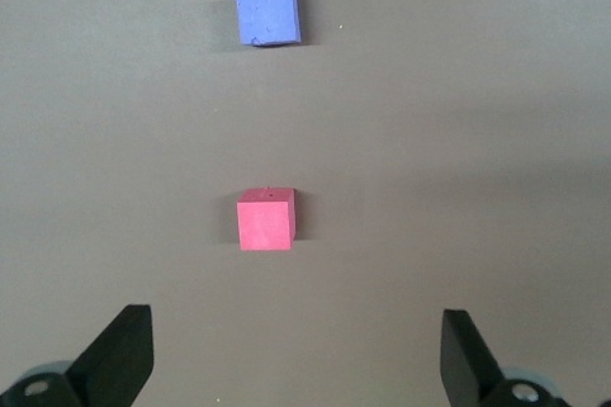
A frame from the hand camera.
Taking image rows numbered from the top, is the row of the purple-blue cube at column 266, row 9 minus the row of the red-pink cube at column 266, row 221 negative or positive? negative
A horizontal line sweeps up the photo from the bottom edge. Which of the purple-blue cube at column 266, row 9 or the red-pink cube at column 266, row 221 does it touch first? the red-pink cube
